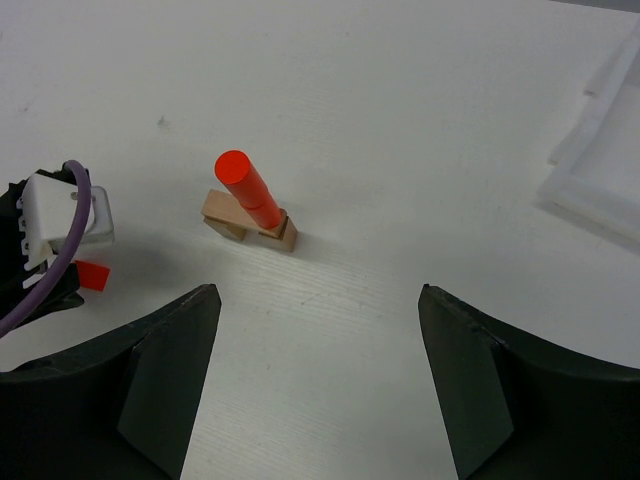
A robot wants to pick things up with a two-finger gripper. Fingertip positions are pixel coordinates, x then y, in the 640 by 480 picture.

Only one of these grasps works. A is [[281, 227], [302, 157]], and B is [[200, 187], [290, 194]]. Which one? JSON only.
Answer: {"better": "B", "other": "misses"}

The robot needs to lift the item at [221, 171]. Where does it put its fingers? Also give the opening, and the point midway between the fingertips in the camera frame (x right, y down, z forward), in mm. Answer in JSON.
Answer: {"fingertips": [[216, 186], [264, 161]], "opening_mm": 39, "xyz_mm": [-55, -47, 287]}

